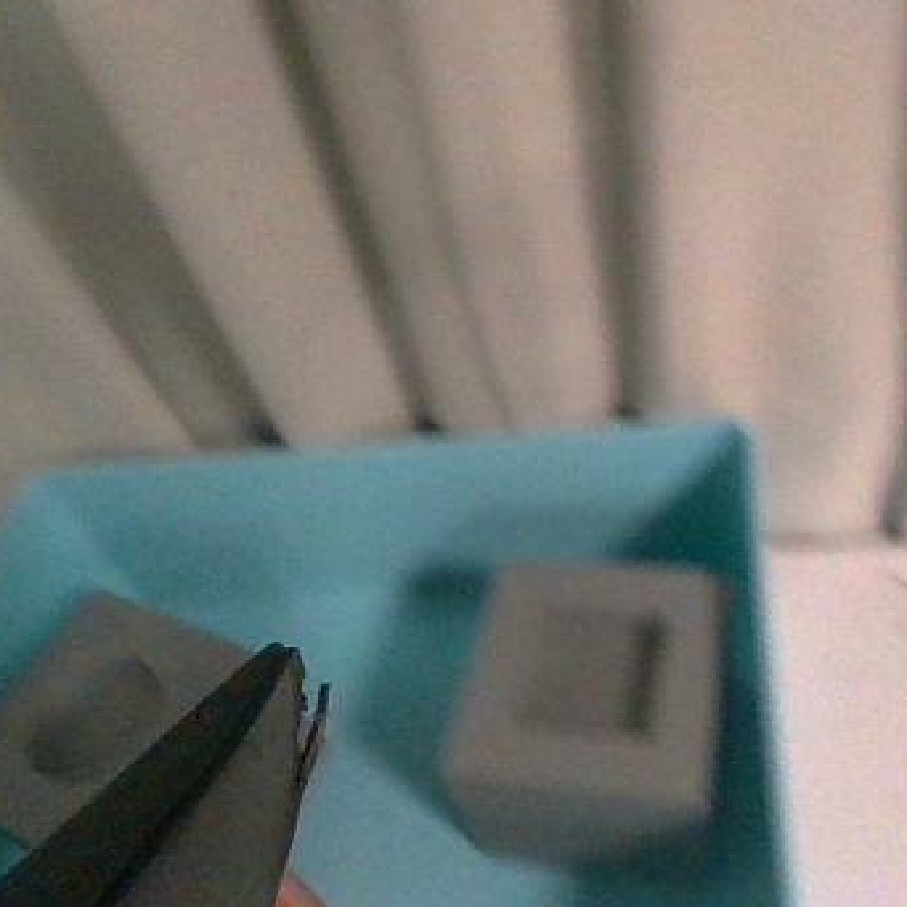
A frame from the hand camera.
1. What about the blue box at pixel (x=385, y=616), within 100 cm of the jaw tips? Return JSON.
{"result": true}
